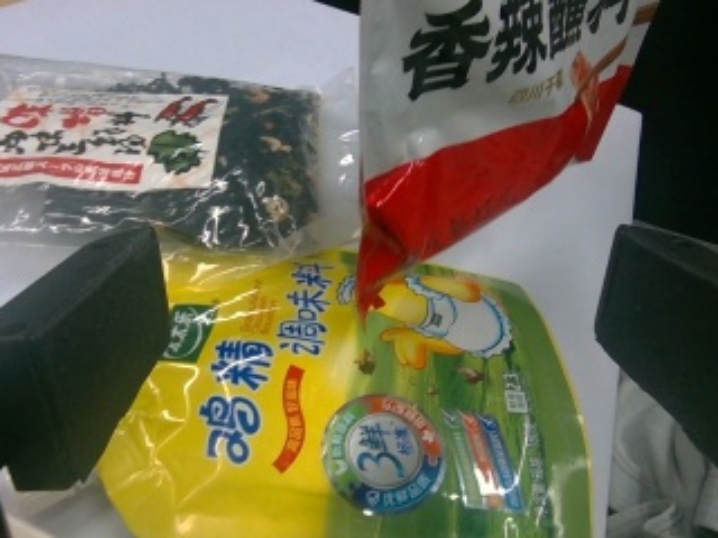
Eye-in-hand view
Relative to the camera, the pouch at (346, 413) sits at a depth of 0.177 m.
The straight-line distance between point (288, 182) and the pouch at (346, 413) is 0.129 m.
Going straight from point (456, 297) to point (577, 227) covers 0.131 m.
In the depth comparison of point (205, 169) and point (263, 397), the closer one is point (263, 397).
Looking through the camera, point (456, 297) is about 0.229 m away.
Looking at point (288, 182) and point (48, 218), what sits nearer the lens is point (48, 218).
